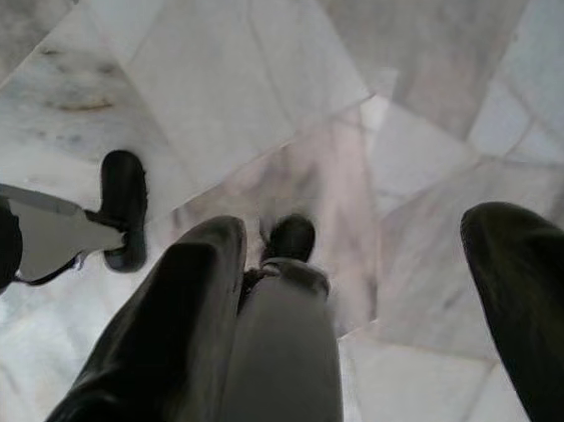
depth of the spot at pixel column 113, row 48 relative to the spot at pixel column 509, row 294, how much more
I need it in inches. A rough figure will do. Just the number.
=> 22
Depth ordering question: the spot at pixel column 91, row 306 in front of the spot at pixel column 34, row 215 relative to the camera? (yes/no)
=> no
How far from the camera would you say the spot at pixel column 351, row 279 is? I need it in inches. A rough figure will do. Just the number.
=> 25
Give me the range from the camera to the spot at pixel column 272, row 165. I need it in inches. A rough figure will do. Just the number.
=> 25
